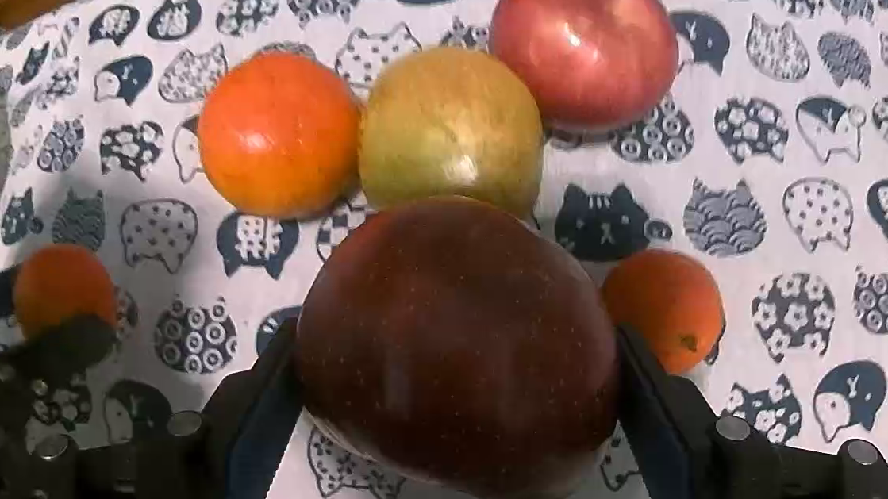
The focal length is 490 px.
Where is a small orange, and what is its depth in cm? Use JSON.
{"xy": [666, 310], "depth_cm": 14.3}
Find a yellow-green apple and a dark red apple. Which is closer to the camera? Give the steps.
Yellow-green apple: at (452, 136), depth ≈ 14.1 cm
Dark red apple: at (456, 350), depth ≈ 7.7 cm
Compare the depths: 7.7 < 14.1
Closer to the camera: dark red apple
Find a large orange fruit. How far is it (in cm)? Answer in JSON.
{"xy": [278, 136], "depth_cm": 16.0}
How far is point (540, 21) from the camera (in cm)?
15.8
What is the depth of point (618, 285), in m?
0.16
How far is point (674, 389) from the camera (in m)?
0.08
